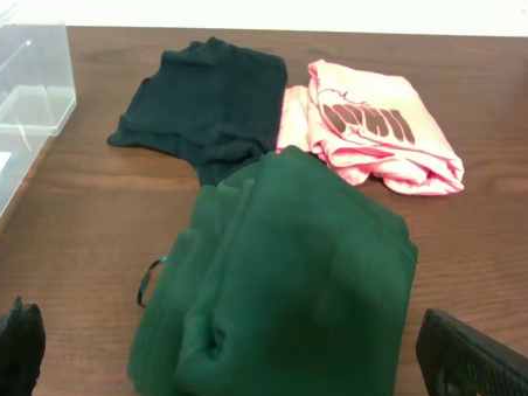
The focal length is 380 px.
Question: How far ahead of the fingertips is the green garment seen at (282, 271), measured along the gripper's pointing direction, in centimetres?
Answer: 8.1 centimetres

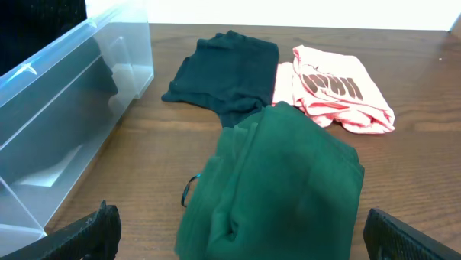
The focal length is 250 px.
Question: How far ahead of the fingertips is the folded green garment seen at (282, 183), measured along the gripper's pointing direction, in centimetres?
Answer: 8.3 centimetres

